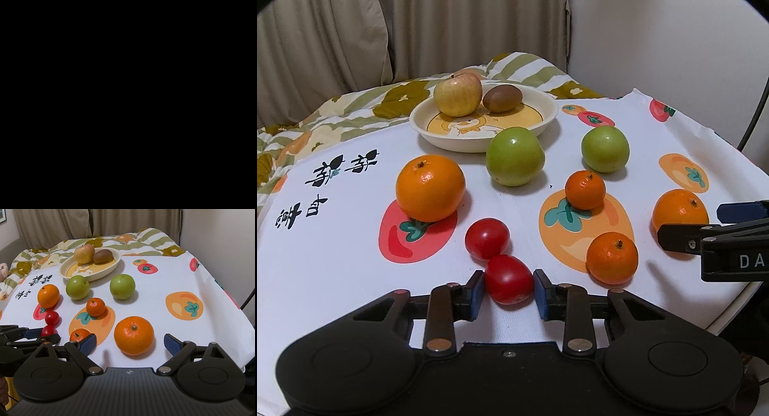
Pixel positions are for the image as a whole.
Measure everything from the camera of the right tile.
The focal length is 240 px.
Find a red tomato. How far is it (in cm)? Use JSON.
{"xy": [508, 280], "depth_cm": 13.7}
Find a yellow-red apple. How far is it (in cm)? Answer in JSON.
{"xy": [457, 94], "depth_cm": 28.6}
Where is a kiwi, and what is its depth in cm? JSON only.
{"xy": [503, 97], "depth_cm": 30.7}
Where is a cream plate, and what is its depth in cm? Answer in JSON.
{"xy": [480, 141], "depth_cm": 23.0}
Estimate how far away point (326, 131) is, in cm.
70.5
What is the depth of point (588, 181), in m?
0.194
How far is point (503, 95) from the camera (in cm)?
30.8
